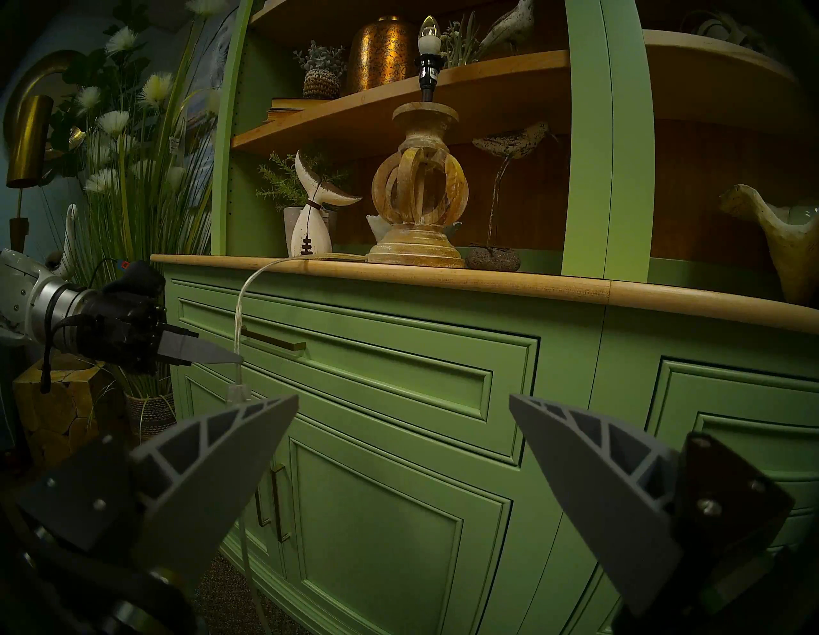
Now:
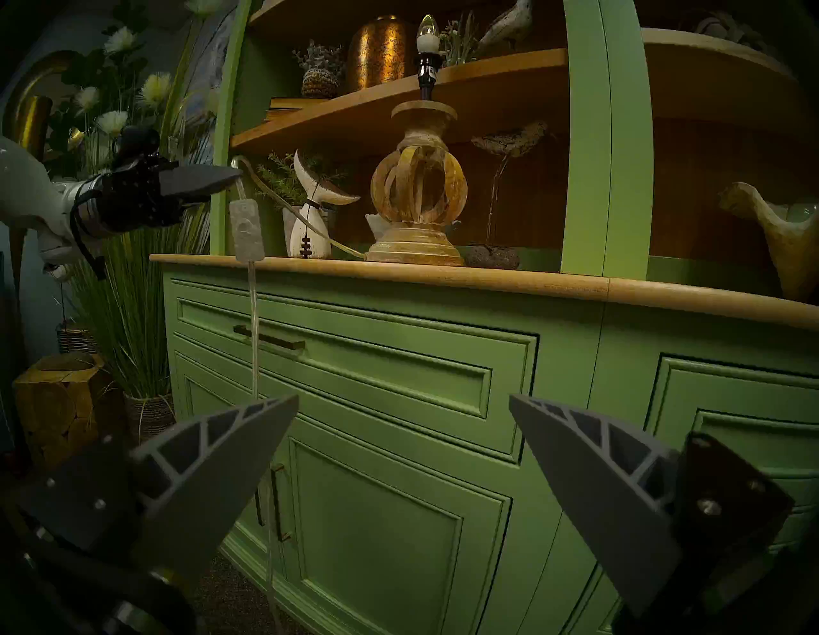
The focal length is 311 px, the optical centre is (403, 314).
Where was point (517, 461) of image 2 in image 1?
[518, 463]
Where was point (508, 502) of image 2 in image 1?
[508, 504]
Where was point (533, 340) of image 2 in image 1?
[533, 342]
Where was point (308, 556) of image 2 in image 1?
[308, 557]
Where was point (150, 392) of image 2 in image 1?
[151, 392]
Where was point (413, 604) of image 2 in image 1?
[413, 605]
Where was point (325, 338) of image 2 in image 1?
[325, 339]
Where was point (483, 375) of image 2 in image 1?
[483, 378]
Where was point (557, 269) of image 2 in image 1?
[558, 271]
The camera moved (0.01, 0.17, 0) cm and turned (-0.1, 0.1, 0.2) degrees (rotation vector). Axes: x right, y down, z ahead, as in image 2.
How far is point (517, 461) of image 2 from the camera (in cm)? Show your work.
Same point in image 1: (518, 463)
Lens distortion: small
Corrected for the turn = (518, 463) rotated by (0.1, -0.1, -0.2) degrees = (518, 462)
Disparity in x = 518 - 517 = 1 px, too small to triangulate
Estimated depth ≈ 30.5 cm
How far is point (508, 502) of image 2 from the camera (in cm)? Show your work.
Same point in image 1: (508, 504)
Lens distortion: too large to triangulate
Estimated depth ≈ 31.3 cm
